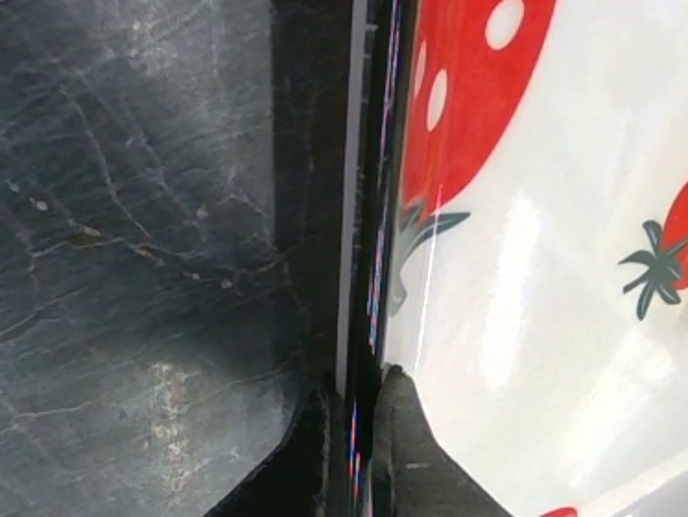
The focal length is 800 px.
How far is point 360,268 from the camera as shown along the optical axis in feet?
0.42

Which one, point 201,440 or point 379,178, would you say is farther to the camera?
point 201,440

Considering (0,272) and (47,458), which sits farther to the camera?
(47,458)

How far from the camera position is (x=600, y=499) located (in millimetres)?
263

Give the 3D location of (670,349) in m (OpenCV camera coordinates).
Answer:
(0.092, 0.026, 0.222)

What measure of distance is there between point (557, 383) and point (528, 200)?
6.7 centimetres

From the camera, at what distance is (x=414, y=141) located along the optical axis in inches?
4.73

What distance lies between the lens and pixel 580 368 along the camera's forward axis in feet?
0.65

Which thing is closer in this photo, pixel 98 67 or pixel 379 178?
pixel 98 67

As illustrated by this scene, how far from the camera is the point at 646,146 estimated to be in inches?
6.22

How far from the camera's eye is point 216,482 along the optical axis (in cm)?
15.3

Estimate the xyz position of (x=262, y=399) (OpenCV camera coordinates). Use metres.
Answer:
(-0.015, 0.026, 0.145)

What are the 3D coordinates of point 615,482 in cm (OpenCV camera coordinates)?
(9.1, 7.5, 26.0)

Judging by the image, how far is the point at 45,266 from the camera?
0.11 metres

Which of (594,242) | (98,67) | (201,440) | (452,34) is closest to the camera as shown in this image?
(98,67)

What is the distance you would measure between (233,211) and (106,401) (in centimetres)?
3.7

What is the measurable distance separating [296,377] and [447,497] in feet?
0.21

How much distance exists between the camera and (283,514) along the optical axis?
83 mm

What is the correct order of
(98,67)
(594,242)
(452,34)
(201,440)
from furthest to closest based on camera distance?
(594,242) → (201,440) → (452,34) → (98,67)

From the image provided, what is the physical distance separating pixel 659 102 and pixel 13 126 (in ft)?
0.38

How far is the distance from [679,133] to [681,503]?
213 millimetres

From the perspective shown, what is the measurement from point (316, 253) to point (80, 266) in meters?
0.04

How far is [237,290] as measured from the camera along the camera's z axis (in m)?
0.13
